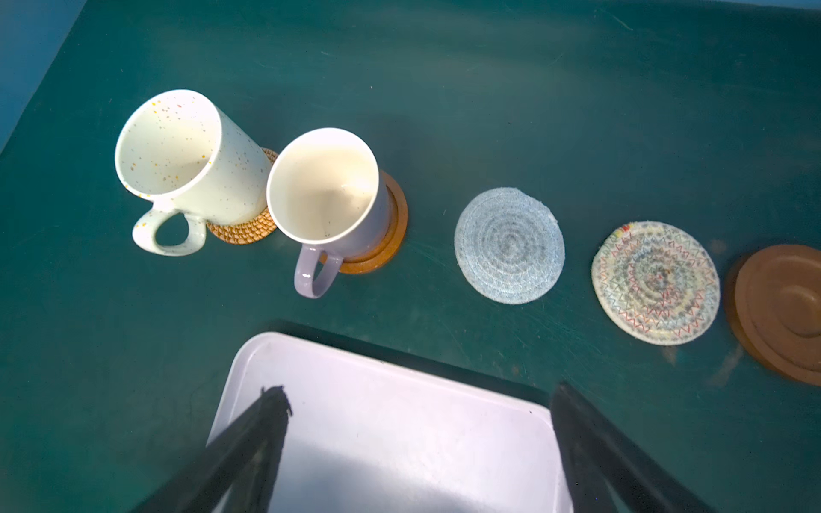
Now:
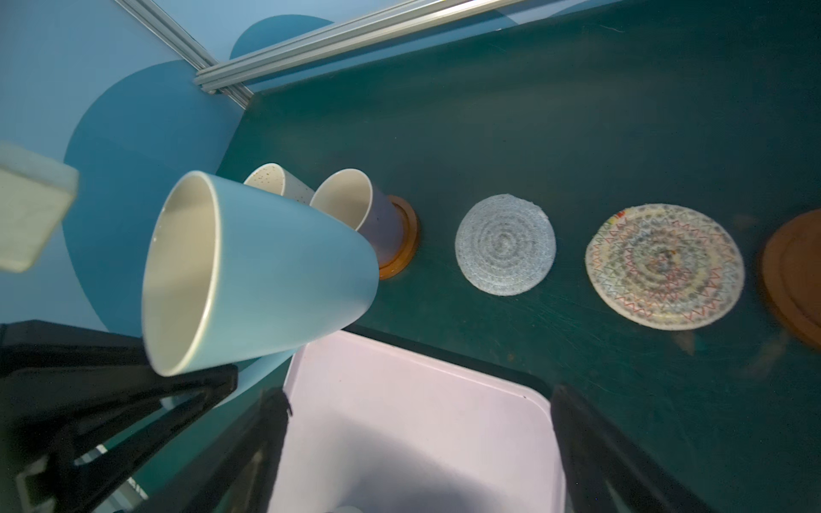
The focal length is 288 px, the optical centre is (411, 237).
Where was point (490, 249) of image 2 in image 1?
[496, 250]
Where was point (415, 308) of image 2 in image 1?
[405, 312]
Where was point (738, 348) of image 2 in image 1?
[708, 361]
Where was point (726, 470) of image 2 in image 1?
[694, 466]
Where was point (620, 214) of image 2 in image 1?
[625, 228]
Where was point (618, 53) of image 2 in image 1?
[626, 52]
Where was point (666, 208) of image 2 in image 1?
[665, 228]
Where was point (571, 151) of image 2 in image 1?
[579, 151]
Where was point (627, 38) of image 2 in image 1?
[635, 37]
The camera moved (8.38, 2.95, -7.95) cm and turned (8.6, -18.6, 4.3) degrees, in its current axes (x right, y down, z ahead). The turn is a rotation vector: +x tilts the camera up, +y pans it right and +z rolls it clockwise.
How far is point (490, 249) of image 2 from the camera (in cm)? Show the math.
In image 1: (496, 250)
Lens distortion: small
With the camera's turn undone = (496, 250) rotated by (-8.6, 18.6, -4.3) degrees = (619, 289)
Parallax in x = 619 - 490 = 129 px
Pixels from centre = 619 - 411 = 208 px
Depth = (focal length * move right - pixels from centre * move ahead) / parallax = (288 * 8.38 - 208 * (-7.95)) / 129 = (2413.44 - (-1653.6)) / 129 = 4067.04 / 129 = 31.5 cm
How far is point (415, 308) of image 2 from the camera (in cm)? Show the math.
In image 1: (405, 312)
Lens distortion: small
With the camera's turn undone = (405, 312) rotated by (-8.6, 18.6, -4.3) degrees = (512, 363)
Parallax in x = 512 - 415 = 97 px
Pixels from centre = 512 - 411 = 101 px
Depth = (focal length * move right - pixels from centre * move ahead) / parallax = (288 * 8.38 - 101 * (-7.95)) / 97 = (2413.44 - (-802.95)) / 97 = 3216.39 / 97 = 33.2 cm
